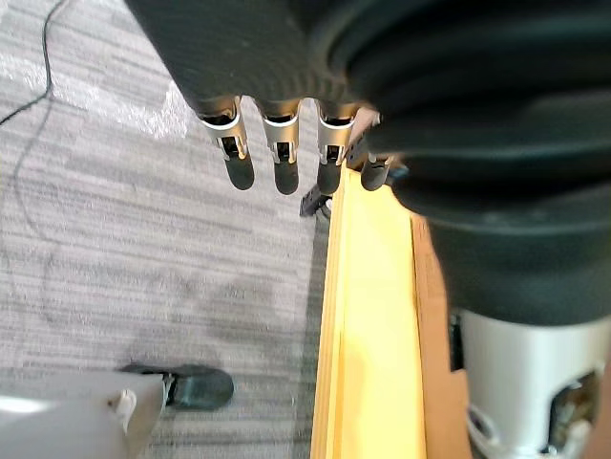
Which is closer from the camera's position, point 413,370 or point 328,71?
point 328,71

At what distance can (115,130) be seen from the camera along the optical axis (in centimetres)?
57.7

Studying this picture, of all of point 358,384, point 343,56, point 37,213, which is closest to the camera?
point 343,56

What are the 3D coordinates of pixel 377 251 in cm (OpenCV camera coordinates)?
(10.6, 2.5, 47.7)

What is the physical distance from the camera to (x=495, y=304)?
5.9 centimetres

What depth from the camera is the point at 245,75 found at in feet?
0.251

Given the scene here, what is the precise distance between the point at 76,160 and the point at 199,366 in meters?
0.441

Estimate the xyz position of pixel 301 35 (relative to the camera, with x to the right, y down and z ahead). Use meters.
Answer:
(-0.003, -0.042, 0.061)

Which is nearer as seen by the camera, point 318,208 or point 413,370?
point 413,370

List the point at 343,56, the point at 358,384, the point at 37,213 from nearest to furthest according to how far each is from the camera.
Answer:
the point at 343,56 < the point at 358,384 < the point at 37,213

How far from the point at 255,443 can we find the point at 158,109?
68.3 centimetres

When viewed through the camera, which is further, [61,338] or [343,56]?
[61,338]

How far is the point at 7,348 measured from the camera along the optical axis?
43.6 centimetres

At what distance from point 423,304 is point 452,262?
1.378 feet

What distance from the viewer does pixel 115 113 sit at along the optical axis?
585mm

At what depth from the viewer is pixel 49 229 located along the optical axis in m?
0.496

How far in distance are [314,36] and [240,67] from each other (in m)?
0.024

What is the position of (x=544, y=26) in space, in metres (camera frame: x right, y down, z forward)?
(0.031, -0.028, 0.039)

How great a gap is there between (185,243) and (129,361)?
8.64 inches

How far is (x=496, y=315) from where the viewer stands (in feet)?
0.196

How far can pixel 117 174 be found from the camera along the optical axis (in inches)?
21.95

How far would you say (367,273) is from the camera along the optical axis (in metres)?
0.458

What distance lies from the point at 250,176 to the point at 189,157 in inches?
20.31
